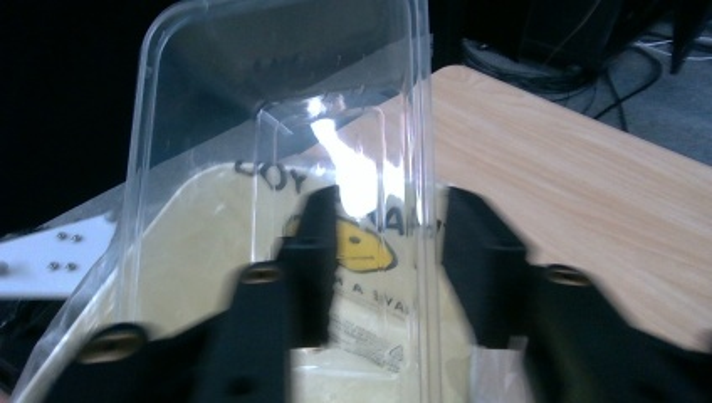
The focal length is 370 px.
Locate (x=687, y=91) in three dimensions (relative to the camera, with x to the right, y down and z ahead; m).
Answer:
(1.187, -0.392, 1.297)

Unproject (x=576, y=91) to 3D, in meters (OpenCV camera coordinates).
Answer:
(0.845, -0.419, 1.384)

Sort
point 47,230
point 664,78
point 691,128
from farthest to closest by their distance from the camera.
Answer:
point 664,78, point 691,128, point 47,230

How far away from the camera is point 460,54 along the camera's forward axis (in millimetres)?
1386

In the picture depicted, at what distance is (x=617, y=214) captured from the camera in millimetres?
313

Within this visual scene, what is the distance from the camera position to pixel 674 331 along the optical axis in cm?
24.7

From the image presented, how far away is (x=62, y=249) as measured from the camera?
197 mm

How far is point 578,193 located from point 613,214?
0.032 metres

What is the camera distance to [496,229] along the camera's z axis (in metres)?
0.080

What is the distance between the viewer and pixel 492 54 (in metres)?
1.377

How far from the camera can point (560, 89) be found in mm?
1401

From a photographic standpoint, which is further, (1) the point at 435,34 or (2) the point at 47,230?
(1) the point at 435,34

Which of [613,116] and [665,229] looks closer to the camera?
[665,229]

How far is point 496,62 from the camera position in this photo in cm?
138.1

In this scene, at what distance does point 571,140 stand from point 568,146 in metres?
0.011

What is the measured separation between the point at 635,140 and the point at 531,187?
129 millimetres

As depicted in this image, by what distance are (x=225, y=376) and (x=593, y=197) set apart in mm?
364

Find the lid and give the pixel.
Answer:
[277,101]
